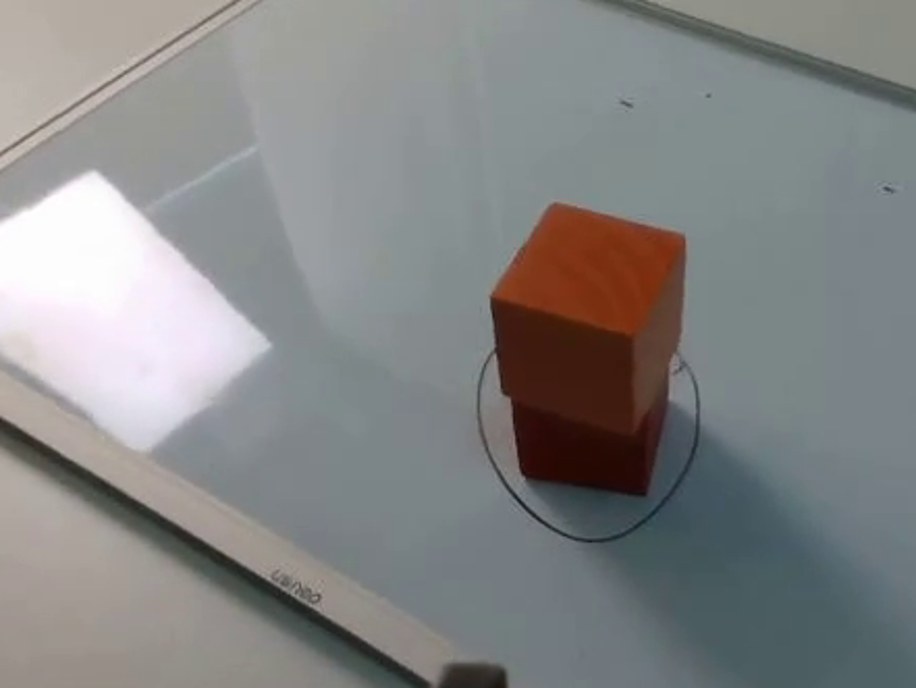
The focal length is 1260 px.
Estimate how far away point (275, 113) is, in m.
0.640
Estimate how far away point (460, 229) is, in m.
0.574
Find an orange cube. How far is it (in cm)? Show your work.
Pixel: (588, 298)
Edge pixels: (560, 417), (610, 217)
Span in pixels = sqrt((610 - 560)^2 + (417 - 217)^2) = 206 px
True span ≈ 6.8 cm
Depth = focal length * true span / span in pixels = 1260 * 6.8 / 206 = 41.6 cm
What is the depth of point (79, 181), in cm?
60.8
